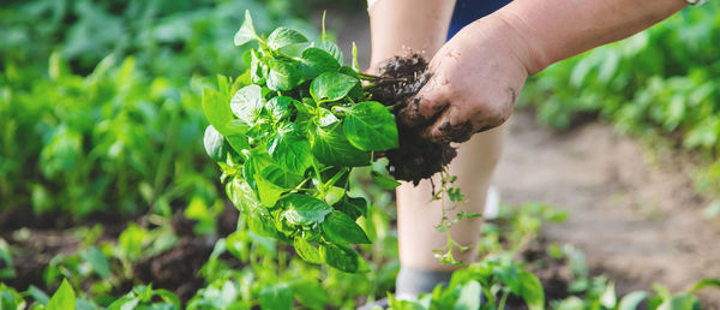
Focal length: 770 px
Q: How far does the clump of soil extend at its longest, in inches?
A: About 4.1 in
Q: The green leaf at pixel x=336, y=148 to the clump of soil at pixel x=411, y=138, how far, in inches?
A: About 3.0 in
